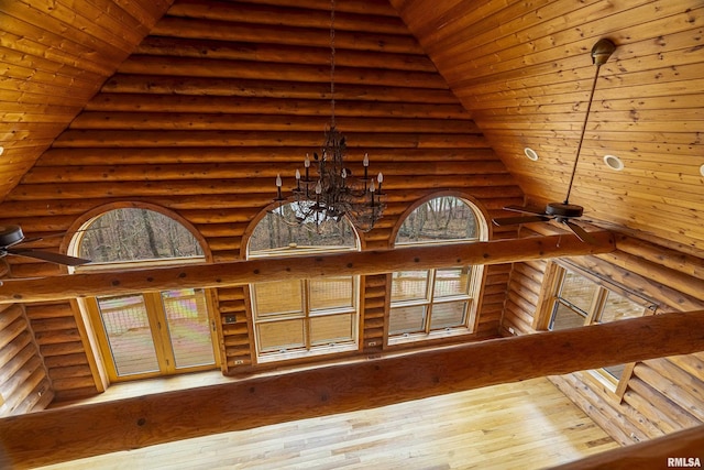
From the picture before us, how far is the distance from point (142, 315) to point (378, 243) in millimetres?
3913

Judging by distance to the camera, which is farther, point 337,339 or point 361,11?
point 337,339

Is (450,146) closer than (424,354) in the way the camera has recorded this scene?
No

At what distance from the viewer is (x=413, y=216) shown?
5551mm

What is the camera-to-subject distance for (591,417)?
15.4ft

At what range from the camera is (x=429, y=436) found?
14.6ft

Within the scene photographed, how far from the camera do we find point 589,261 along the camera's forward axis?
465 cm

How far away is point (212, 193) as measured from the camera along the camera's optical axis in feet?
14.8

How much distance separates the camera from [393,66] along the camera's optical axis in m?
4.23

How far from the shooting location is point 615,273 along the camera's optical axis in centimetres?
429

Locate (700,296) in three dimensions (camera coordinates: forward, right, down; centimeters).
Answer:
(340, 365, 65)

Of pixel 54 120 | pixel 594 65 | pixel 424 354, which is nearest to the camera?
pixel 424 354

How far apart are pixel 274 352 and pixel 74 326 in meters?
2.95

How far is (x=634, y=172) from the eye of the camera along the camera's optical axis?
3.32 m

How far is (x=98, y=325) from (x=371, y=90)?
17.6ft

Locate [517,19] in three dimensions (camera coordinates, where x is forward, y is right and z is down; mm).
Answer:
(2811, 1436, -1871)

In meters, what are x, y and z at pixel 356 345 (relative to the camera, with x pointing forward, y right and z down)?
(5.80, 0.09, 1.97)

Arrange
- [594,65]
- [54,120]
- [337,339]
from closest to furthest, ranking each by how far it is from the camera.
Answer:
[594,65]
[54,120]
[337,339]

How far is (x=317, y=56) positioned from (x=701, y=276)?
16.0 ft

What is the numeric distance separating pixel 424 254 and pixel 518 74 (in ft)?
7.02

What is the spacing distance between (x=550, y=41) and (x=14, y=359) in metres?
7.31

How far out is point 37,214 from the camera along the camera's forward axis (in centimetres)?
415

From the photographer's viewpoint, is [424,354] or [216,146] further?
[216,146]
